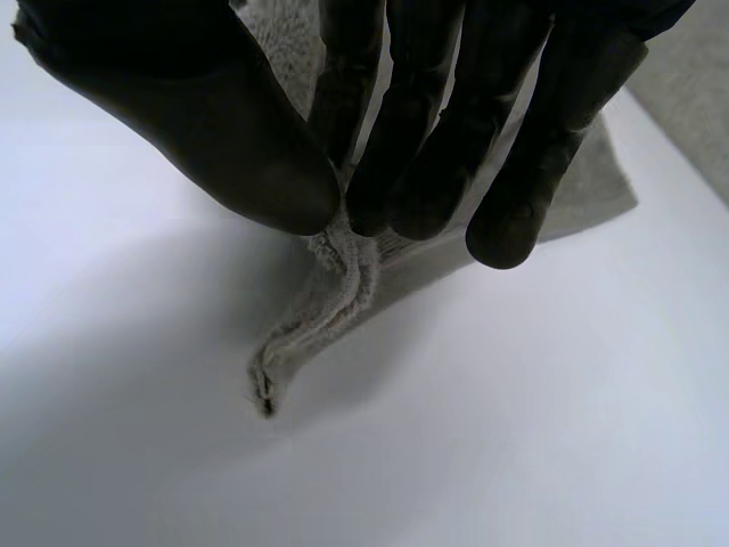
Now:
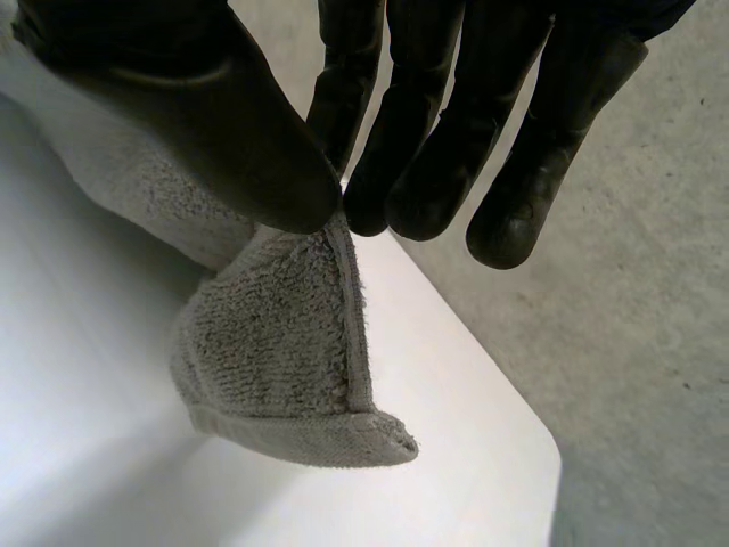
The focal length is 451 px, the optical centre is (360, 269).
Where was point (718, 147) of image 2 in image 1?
out of view
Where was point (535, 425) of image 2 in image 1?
out of view
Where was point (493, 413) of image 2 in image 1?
out of view
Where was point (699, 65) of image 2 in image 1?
out of view
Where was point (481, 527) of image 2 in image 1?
out of view
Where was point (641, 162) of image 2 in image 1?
out of view
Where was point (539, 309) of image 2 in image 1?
out of view
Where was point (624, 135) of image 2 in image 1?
out of view
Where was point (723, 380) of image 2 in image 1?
out of view
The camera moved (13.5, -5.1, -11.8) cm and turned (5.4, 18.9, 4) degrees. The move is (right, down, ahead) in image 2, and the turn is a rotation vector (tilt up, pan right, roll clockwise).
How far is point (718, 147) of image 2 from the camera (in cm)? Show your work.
In image 1: out of view, so can't triangulate
Depth by eye ≈ 55.6 cm
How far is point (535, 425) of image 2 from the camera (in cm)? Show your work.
In image 1: out of view, so can't triangulate
Depth by eye ≈ 71.8 cm
